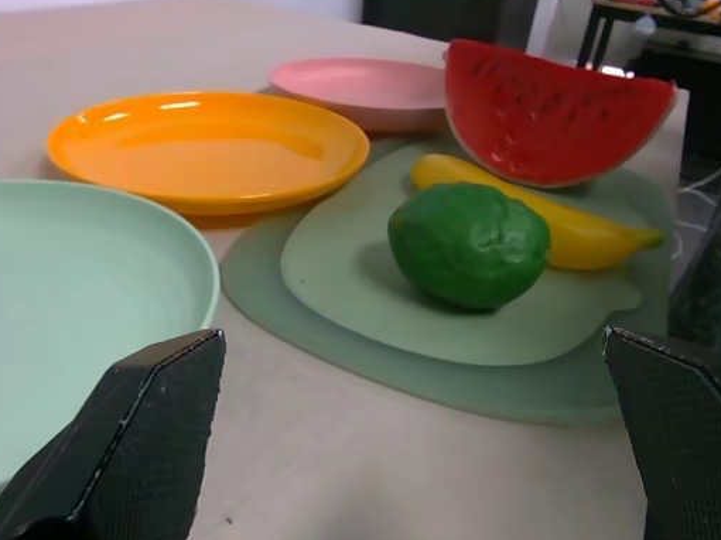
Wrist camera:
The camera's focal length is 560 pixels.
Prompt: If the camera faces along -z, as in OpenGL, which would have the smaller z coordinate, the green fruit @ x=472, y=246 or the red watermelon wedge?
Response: the red watermelon wedge

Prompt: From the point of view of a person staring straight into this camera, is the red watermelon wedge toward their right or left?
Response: left

